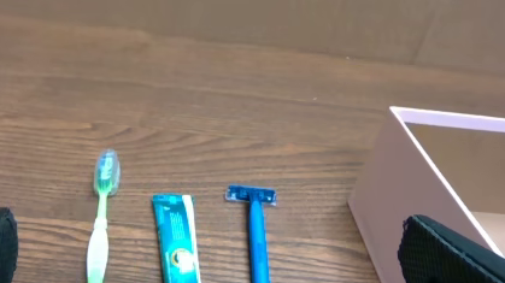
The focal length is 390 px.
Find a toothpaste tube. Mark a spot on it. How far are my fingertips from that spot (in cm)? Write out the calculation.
Where the fingertips would meet: at (208, 228), depth ≈ 9.5 cm
Toothpaste tube: at (175, 210), depth ≈ 30.1 cm
Ahead = object depth - fingertip depth = 30.1 - 9.5 = 20.6 cm
Right of the fingertips ≈ -2.8 cm
Down from the fingertips ≈ 5.9 cm
Total distance = sqrt(ahead^2 + right^2 + down^2) = sqrt(20.6^2 + (-2.8)^2 + 5.9^2) = 21.6 cm
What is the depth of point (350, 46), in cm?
62.9
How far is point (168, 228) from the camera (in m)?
0.283
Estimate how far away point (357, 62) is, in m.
0.623
